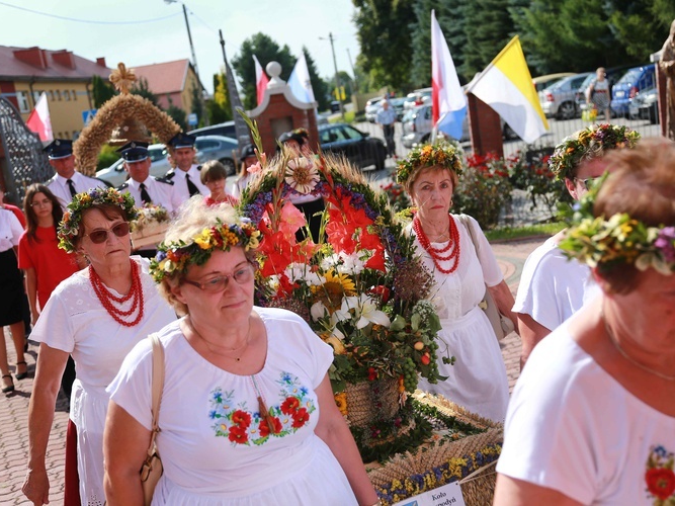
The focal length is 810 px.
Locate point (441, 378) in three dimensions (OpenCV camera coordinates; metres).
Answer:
(0.51, 0.62, 4.00)

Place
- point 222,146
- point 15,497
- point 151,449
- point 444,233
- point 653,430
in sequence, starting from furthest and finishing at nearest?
1. point 222,146
2. point 15,497
3. point 444,233
4. point 151,449
5. point 653,430

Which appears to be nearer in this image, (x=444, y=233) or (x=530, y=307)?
(x=530, y=307)

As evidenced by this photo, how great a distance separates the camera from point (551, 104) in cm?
3025

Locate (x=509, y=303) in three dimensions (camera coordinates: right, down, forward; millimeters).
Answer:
(1088, 317, 5132)

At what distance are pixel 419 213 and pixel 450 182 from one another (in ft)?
0.88

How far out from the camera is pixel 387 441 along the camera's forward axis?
13.0 ft

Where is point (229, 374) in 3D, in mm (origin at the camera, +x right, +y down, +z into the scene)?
(-386, 435, 2911)

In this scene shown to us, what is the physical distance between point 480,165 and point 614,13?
76.8 feet

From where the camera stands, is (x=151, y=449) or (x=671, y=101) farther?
(x=671, y=101)

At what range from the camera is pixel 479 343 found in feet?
16.0

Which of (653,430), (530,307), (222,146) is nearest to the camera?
(653,430)

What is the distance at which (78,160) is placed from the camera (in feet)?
44.3

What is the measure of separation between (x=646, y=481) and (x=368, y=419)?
215cm

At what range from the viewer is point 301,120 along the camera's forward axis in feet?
60.2

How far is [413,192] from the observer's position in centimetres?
509

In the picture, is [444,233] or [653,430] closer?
[653,430]

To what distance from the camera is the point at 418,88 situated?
5645 centimetres

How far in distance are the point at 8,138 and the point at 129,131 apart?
4.89 meters

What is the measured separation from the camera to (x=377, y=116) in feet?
86.8

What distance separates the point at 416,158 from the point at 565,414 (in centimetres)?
326

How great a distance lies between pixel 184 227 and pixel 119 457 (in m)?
0.87

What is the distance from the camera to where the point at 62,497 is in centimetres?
595
